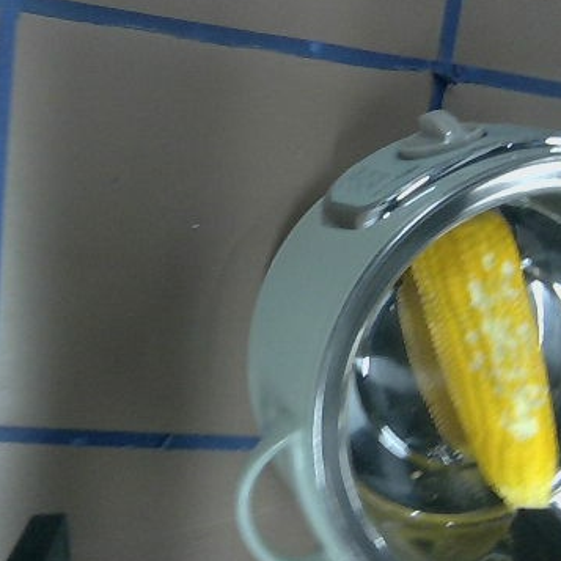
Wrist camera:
(1) What's the remaining forward stroke to the corn at (467, 319)? Give it in centimeters. Roughly is fine. Leave out the unit.
Solution: 19
(2) what correction lines the end effector up with the corn at (467, 319)? horizontal and vertical
Give it in centimeters. Roughly is fine. Leave out the unit. Count right and down as positive.
Solution: 10, -1
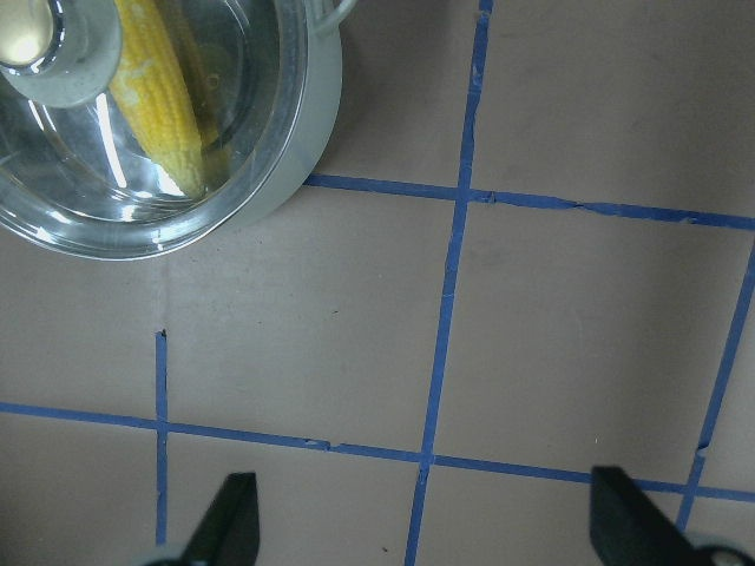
(3) What's the remaining forward stroke to the corn at (148, 87)? Give it in centimeters. Roughly is fine. Leave out the unit.
Solution: 20
(4) what correction lines the end effector up with the corn at (148, 87)? horizontal and vertical
Give it in centimeters. Roughly is fine. Leave out the unit. Positive means right and down.
Solution: -16, -16
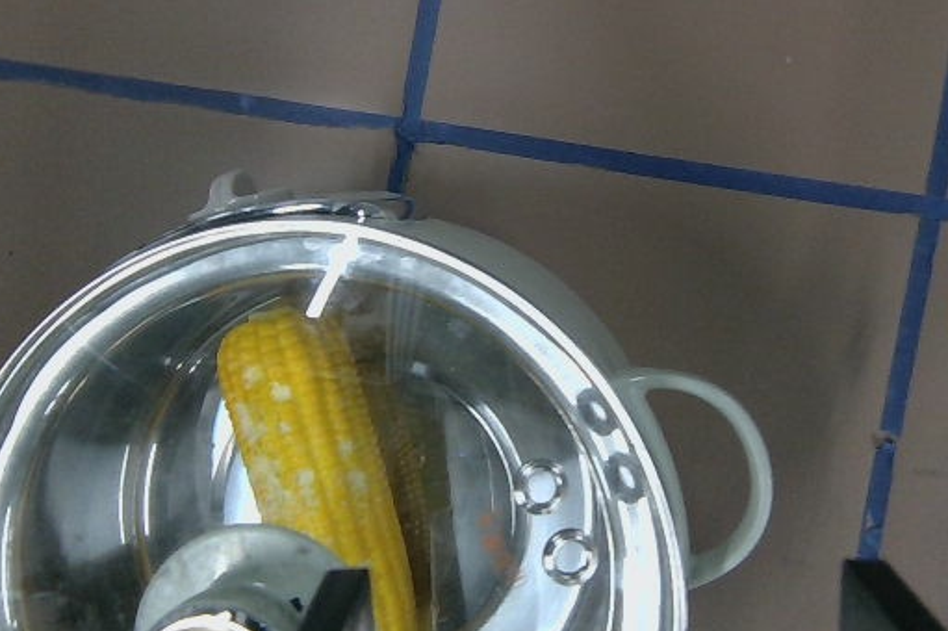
(5) What's the remaining forward stroke to the corn at (294, 390)? Give it in centimeters. Roughly is fine. Leave out the unit.
Solution: 15
(6) what correction lines the end effector up with the corn at (294, 390)? horizontal and vertical
Give it in centimeters. Roughly is fine. Leave out the unit. Use signs: + is right and down.
Solution: -10, 0
